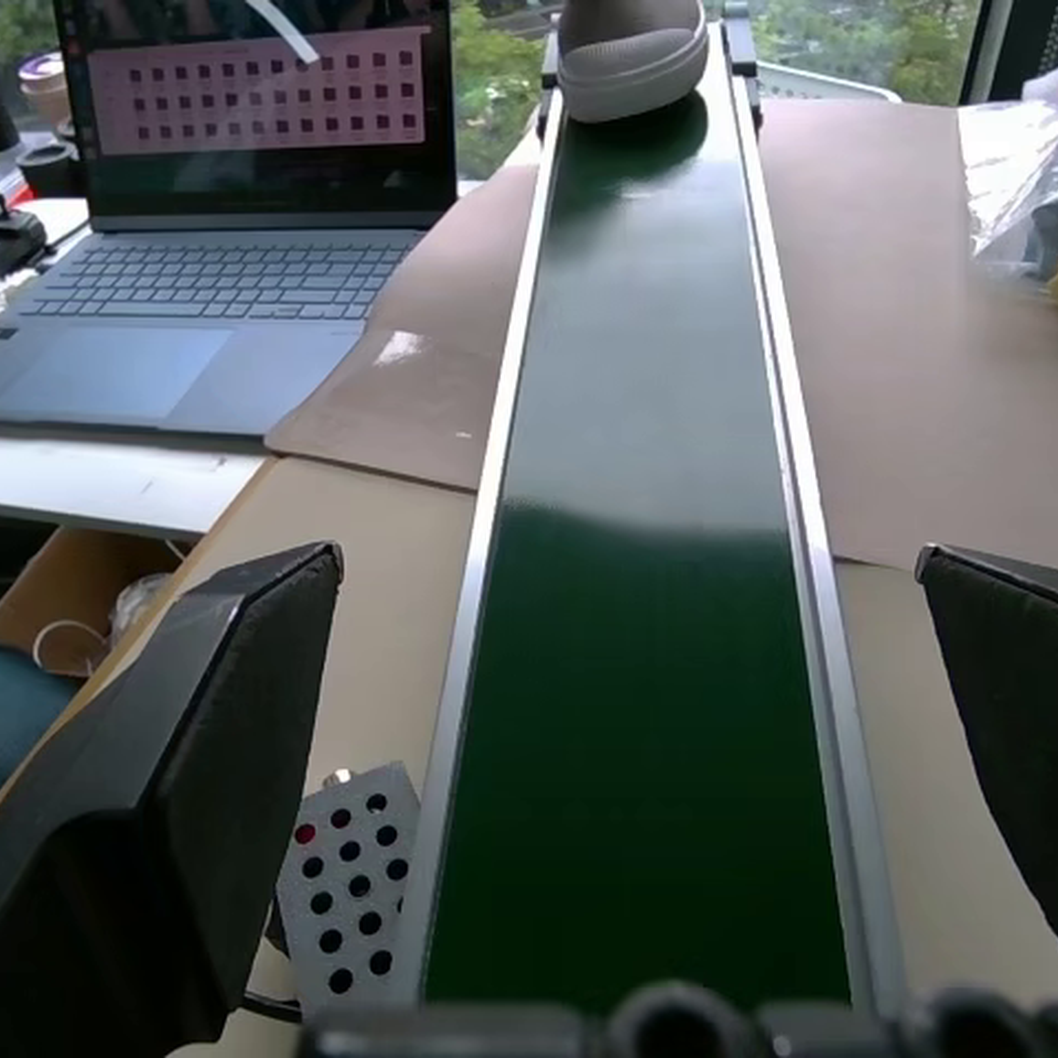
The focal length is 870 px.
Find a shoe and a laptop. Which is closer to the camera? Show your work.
Shoe: pixel (633, 56), depth ≈ 40.3 cm
Laptop: pixel (270, 159), depth ≈ 65.0 cm
Depths: 40.3 < 65.0
Closer: shoe
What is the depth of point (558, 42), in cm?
43.1
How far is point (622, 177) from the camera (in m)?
0.373
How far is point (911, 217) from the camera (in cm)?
44.7
